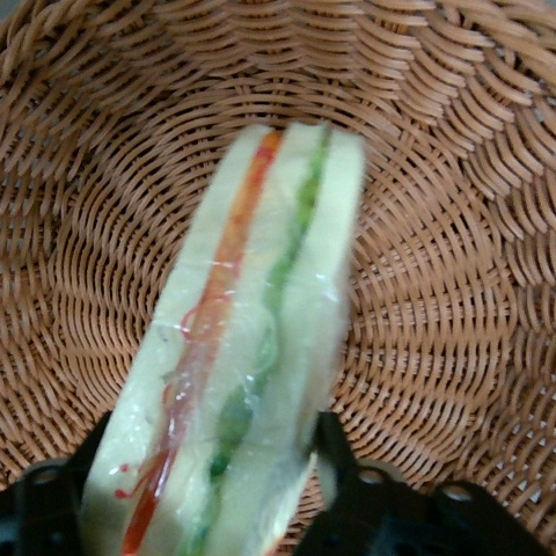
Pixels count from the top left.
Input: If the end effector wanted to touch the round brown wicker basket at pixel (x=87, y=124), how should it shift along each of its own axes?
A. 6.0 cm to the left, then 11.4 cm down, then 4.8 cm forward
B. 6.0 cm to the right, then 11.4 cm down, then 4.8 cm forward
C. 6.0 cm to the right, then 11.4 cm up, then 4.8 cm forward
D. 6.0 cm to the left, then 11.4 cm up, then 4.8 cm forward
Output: D.
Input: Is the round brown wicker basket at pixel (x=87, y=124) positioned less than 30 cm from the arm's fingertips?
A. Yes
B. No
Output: A.
